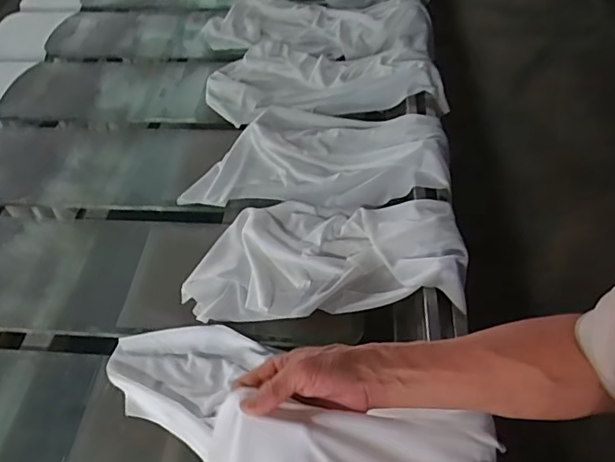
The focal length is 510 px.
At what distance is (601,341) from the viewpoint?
39.1cm

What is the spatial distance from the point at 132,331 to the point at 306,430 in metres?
0.347

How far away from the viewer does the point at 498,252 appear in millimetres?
1836

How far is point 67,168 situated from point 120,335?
36.0cm

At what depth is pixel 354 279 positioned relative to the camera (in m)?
0.702

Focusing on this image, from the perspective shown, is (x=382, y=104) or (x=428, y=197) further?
(x=382, y=104)

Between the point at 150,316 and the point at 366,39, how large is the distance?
2.387ft

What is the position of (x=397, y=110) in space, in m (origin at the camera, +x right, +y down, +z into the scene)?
(0.162, -0.217, 0.913)

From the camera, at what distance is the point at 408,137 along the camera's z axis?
2.763ft

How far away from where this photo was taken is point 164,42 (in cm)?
113.5

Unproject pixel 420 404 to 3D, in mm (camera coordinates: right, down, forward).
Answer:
(102, 156, 462)

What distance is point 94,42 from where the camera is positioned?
45.41 inches

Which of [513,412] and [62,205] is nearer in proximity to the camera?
[513,412]

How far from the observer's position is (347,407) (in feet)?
1.474

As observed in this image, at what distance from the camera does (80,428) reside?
589 millimetres

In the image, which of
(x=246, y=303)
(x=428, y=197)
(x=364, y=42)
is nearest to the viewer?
(x=246, y=303)

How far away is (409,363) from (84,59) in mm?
1026

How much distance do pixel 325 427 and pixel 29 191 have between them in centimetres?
67.6

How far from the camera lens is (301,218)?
2.556 feet

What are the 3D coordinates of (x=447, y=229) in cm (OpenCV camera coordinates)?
(19.7, -0.3, 71.4)

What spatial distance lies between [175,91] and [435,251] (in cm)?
60.9

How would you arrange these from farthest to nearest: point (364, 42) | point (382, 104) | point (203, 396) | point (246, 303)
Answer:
point (364, 42), point (382, 104), point (246, 303), point (203, 396)
